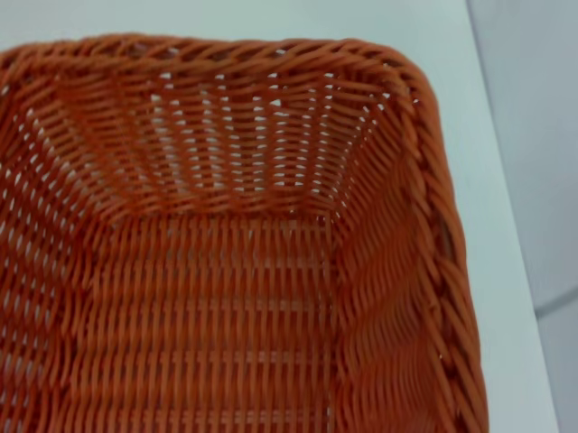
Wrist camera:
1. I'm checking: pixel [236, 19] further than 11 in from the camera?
yes
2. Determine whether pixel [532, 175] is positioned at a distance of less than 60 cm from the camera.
yes
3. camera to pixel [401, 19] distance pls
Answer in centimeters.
45.9 cm
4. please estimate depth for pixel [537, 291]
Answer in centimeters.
36.5 cm
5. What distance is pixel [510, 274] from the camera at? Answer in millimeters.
374 mm
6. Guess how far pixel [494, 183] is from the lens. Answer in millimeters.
409 mm
